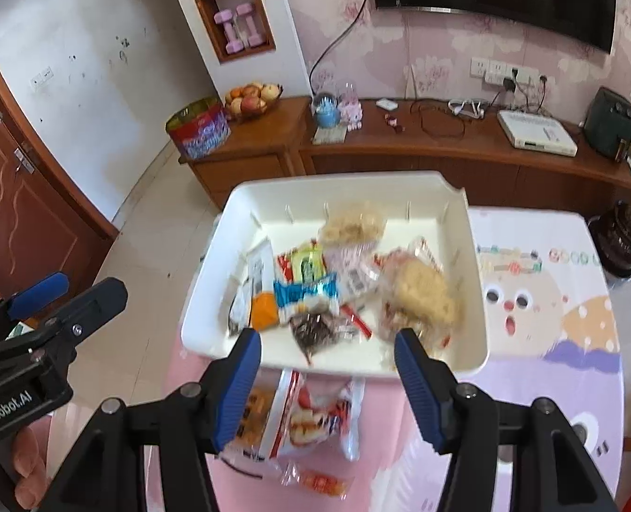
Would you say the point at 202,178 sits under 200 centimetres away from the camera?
yes
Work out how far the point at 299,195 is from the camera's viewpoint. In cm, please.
roughly 40.0 centimetres
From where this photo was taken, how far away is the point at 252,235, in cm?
roughly 44.0 centimetres
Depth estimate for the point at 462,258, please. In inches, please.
roughly 11.8 inches
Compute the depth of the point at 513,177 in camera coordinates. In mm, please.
roughly 906 millimetres
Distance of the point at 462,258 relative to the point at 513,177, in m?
roughly 0.914 metres
